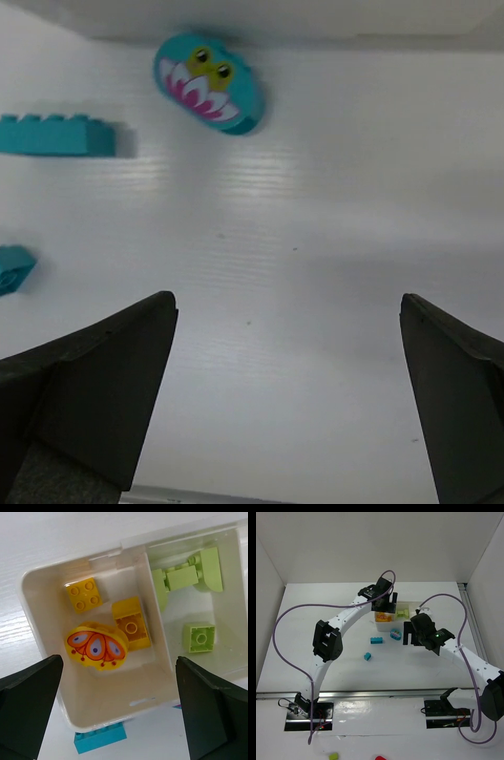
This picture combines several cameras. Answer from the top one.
How far in the gripper's pointing direction does the long cyan lego located at [52, 136] lie beyond the fingertips? No need to be exact.
Approx. 127 mm.
Give me the side offset to the long cyan lego located at [52, 136], measured from the fingertips. No need to be exact.
Left 146 mm.
